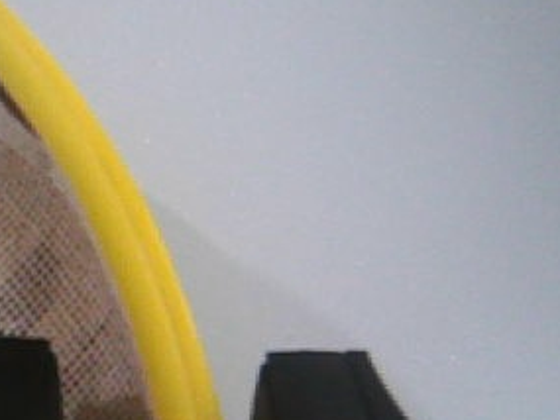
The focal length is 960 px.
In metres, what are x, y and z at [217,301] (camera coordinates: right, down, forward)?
(-0.016, 0.023, 0.240)

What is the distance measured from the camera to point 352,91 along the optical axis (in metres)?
0.257

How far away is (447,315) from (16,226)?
12.8 cm

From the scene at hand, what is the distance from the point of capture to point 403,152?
0.835 feet

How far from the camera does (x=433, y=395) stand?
241 mm

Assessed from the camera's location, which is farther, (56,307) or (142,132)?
(142,132)

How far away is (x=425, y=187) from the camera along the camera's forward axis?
25.3cm

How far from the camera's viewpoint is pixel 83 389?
14.7cm

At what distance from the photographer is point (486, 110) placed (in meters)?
0.260

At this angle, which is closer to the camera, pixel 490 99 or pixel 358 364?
pixel 358 364

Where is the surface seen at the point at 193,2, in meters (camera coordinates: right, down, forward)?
(-0.023, -0.056, 0.258)

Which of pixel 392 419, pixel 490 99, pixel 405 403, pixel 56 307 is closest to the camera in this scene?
pixel 392 419

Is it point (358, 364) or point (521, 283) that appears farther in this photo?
point (521, 283)

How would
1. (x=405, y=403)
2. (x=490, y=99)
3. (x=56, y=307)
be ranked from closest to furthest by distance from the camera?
(x=56, y=307) → (x=405, y=403) → (x=490, y=99)

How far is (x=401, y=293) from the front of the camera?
0.807 feet

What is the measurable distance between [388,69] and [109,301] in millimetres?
136

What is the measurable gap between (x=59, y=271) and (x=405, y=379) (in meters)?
0.117

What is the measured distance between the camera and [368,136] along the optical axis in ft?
0.835

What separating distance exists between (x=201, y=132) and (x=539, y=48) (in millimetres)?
93

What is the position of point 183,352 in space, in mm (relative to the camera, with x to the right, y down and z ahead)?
(-13, 19, 127)

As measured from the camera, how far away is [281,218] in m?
0.247

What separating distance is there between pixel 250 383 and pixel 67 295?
0.316 feet

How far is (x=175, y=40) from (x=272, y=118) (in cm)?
3.3
